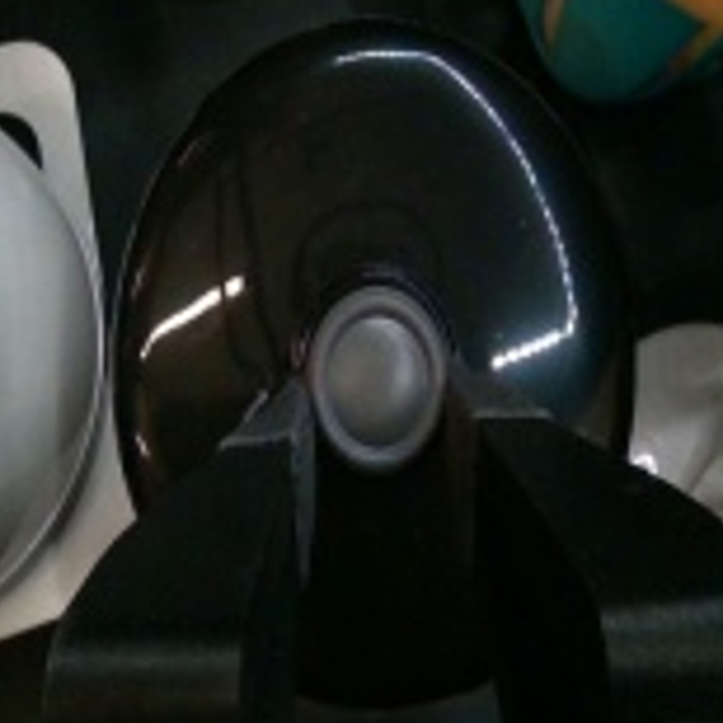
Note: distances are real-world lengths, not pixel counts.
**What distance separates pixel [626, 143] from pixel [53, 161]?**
232 millimeters

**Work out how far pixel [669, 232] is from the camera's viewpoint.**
310 millimeters

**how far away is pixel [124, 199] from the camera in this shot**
271 millimeters

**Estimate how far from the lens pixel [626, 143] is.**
317 millimeters

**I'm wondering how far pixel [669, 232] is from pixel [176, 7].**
217 millimeters

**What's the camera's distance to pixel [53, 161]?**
257 millimeters

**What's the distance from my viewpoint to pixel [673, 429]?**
277 millimeters

